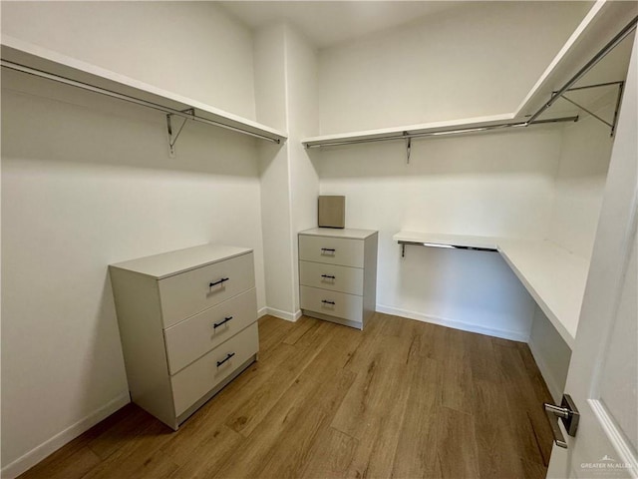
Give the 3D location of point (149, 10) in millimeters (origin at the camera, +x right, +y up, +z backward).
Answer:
(-973, 1309, -1471)

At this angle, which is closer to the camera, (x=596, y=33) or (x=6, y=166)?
(x=596, y=33)

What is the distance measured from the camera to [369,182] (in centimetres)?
247

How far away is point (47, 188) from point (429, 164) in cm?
244

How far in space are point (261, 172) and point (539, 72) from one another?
223cm

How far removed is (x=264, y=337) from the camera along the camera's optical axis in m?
2.20

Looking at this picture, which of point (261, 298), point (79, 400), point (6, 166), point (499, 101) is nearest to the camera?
point (6, 166)

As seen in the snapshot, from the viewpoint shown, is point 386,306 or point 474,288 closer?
point 474,288

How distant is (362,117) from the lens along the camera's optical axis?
244 cm

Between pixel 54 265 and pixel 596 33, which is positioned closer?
pixel 596 33

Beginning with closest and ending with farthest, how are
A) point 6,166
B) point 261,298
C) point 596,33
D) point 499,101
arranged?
point 596,33, point 6,166, point 499,101, point 261,298

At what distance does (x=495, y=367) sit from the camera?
1.80 metres

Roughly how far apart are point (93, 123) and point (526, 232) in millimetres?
2835

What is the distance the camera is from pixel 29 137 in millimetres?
1101

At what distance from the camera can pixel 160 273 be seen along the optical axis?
1.22 metres

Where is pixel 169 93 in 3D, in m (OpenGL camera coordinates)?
(-0.74, 0.73, -1.28)

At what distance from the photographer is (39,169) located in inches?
44.5

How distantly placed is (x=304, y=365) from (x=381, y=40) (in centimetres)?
276

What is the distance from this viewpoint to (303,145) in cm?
238

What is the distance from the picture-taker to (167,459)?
1.21m

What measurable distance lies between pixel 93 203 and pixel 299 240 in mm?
1476

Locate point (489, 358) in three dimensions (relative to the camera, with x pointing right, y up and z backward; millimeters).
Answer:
(1259, -877, -1893)

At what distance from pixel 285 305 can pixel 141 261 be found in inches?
52.3
